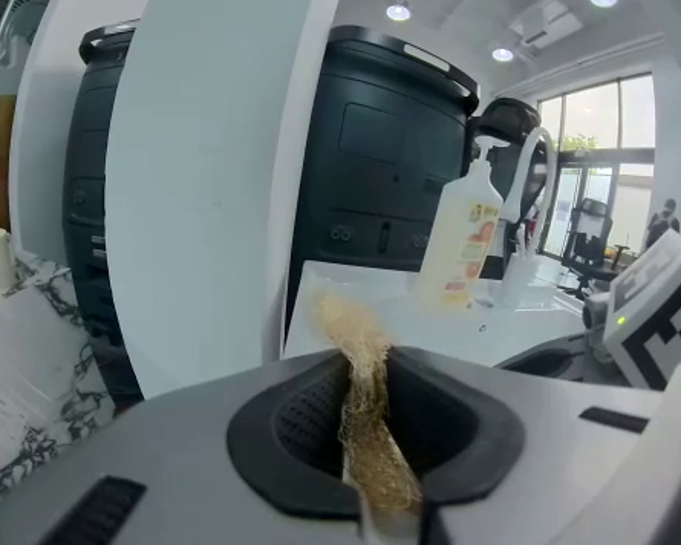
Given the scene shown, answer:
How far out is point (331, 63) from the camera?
404 mm

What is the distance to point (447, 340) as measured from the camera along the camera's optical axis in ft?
1.278

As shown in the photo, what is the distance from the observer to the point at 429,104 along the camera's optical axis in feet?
1.573

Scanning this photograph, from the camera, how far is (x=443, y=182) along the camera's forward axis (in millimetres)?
571

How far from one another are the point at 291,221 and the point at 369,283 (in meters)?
0.186

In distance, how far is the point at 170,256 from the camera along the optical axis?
0.236 meters

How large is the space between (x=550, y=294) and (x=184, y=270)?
785 millimetres

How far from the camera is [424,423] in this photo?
77mm

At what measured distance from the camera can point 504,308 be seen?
42.3 cm

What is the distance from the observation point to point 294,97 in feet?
0.695

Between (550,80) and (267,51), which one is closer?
(267,51)

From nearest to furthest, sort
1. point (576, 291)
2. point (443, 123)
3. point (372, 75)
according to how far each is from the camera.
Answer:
point (372, 75), point (443, 123), point (576, 291)

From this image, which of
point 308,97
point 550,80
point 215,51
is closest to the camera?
point 215,51

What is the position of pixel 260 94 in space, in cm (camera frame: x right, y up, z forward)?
(-8.2, 16.8, 18.0)

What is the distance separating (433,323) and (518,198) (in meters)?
0.251

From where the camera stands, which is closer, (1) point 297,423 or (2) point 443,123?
(1) point 297,423

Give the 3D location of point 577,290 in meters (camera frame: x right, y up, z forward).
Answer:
(2.298, -0.265, 1.602)

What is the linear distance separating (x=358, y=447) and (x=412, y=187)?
22.56 inches

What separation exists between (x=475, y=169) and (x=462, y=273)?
17.8 centimetres

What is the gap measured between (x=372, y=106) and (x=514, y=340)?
2.049 ft

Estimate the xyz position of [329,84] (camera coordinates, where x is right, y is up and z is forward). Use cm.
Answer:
(-3.5, 42.4, 42.4)

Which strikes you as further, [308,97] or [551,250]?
[551,250]

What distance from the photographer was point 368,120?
0.465m
